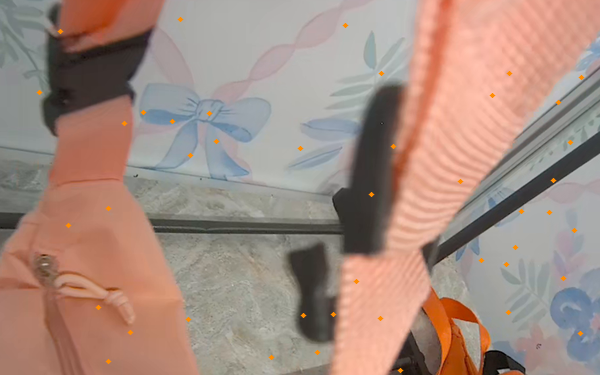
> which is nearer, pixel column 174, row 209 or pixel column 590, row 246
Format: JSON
{"result": "pixel column 174, row 209"}
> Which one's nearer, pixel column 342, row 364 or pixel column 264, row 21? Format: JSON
{"result": "pixel column 342, row 364"}
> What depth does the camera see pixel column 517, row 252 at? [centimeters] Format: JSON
{"result_cm": 73.4}
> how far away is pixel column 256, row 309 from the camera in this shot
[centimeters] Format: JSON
{"result_cm": 46.3}
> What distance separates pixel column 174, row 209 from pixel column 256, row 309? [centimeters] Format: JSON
{"result_cm": 13.6}
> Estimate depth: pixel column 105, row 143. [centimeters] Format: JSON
{"result_cm": 21.1}
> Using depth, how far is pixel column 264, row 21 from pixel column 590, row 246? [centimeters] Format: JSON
{"result_cm": 55.5}
